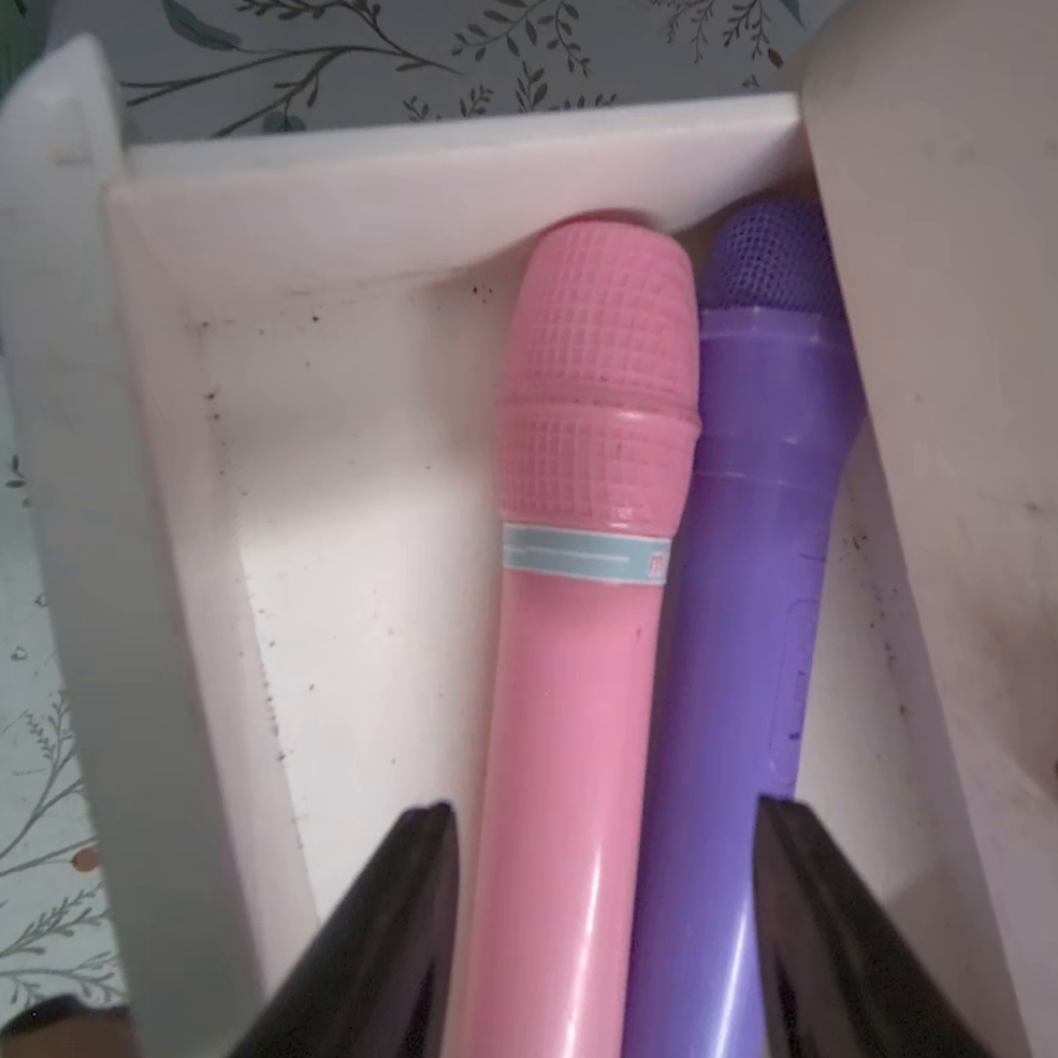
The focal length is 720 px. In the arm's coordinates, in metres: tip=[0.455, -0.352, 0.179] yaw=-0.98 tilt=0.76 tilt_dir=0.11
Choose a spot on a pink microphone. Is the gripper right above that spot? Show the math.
Pink microphone: at (595, 460)
Going straight down, the gripper lands at: (479, 746)
Offset right in the image ≈ 0.015 m
Offset up in the image ≈ 0.053 m
Image right, in the arm's axes = (cos(yaw), sin(yaw)) = (cos(-0.98), sin(-0.98)) = (0.557, -0.830)
Image up, in the arm's axes = (-sin(yaw), cos(yaw)) = (0.830, 0.557)
Move = offset right × image right + offset up × image up = 0.015 × (0.557, -0.830) + 0.053 × (0.830, 0.557) = (0.052, 0.017) m
Target = tip + move = (0.455, -0.352) + (0.052, 0.017) = (0.507, -0.335) m
Length of the move = √(0.052² + 0.017²) = 0.055 m
Lined up (within 0.02 m)? 0.055 ≥ 0.02, so no
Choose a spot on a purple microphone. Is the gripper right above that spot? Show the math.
Purple microphone: at (759, 460)
Going straight down, the gripper lands at: (479, 746)
Offset right in the image ≈ 0.053 m
Offset up in the image ≈ 0.055 m
Image right, in the arm's axes = (cos(yaw), sin(yaw)) = (cos(-0.98), sin(-0.98)) = (0.557, -0.830)
Image up, in the arm's axes = (-sin(yaw), cos(yaw)) = (0.830, 0.557)
Move = offset right × image right + offset up × image up = 0.053 × (0.557, -0.830) + 0.055 × (0.830, 0.557) = (0.075, -0.013) m
Target = tip + move = (0.455, -0.352) + (0.075, -0.013) = (0.530, -0.365) m
Length of the move = √(0.075² + (-0.013)²) = 0.076 m
Lined up (within 0.02 m)? 0.076 ≥ 0.02, so no
